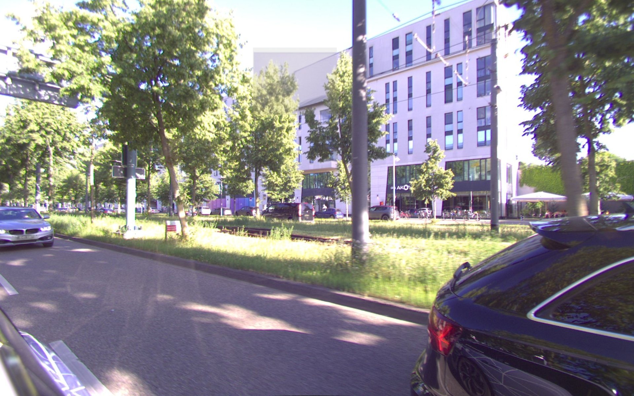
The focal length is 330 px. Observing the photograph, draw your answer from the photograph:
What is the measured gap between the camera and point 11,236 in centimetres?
1187

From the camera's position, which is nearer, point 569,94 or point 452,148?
point 569,94

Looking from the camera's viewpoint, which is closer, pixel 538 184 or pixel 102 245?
pixel 102 245

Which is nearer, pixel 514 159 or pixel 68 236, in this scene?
pixel 68 236

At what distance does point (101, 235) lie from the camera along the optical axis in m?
13.3

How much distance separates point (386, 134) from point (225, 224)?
13126 millimetres

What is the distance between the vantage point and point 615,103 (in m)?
12.9

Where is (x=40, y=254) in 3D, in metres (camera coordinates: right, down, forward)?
(-8.67, 1.80, 10.52)

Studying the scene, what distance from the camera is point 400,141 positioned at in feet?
147

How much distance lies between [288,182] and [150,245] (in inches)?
1208

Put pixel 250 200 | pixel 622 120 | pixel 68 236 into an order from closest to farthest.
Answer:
pixel 622 120 < pixel 68 236 < pixel 250 200

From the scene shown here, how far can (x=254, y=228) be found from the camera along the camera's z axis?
2122cm

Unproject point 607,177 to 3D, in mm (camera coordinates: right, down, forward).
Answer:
(19107, -1250, 21317)

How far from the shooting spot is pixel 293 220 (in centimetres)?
2105

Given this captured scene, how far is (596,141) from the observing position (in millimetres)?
12340

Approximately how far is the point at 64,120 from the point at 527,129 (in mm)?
28424

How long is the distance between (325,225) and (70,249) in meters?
12.3

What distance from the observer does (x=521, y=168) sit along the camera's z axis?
4630 centimetres

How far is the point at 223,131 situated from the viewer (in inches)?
961

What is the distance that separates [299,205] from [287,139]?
32231mm

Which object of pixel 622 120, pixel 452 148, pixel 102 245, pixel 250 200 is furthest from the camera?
pixel 250 200

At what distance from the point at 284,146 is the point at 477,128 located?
86.6 ft

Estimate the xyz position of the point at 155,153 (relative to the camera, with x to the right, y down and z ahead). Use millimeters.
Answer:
(-18039, -4826, 37842)
